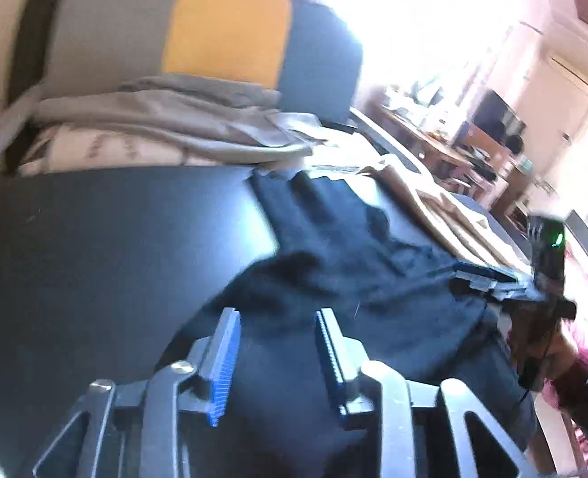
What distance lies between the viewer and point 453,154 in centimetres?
128.1

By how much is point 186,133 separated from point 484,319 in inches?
26.58

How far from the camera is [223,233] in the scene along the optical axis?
28.4cm

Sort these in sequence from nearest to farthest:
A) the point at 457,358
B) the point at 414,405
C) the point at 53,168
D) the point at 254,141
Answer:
the point at 414,405
the point at 457,358
the point at 53,168
the point at 254,141

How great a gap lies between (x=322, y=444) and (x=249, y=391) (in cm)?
6.5

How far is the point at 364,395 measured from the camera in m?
0.074

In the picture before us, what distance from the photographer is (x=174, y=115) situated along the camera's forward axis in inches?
21.55

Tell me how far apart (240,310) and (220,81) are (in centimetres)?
67.6

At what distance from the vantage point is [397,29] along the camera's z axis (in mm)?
1080

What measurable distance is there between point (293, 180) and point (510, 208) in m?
2.929

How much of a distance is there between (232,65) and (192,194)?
64.2 cm

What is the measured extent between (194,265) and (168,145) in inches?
16.42

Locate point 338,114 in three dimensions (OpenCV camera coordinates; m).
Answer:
(0.183, -0.497, 1.012)

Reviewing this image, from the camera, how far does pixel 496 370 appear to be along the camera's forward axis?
0.264 m

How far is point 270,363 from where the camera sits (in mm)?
179

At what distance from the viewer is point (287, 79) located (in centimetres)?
83.3

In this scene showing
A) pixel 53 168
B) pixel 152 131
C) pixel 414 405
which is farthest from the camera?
pixel 152 131

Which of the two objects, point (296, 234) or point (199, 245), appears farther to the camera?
point (296, 234)

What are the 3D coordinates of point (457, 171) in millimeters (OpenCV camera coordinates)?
(1007, -411, 1436)

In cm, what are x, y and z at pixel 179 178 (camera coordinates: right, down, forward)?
(-14.3, -7.6, 32.1)

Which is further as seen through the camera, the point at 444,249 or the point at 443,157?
the point at 443,157

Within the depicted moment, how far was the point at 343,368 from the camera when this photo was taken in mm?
82

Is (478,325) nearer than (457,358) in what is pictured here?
No
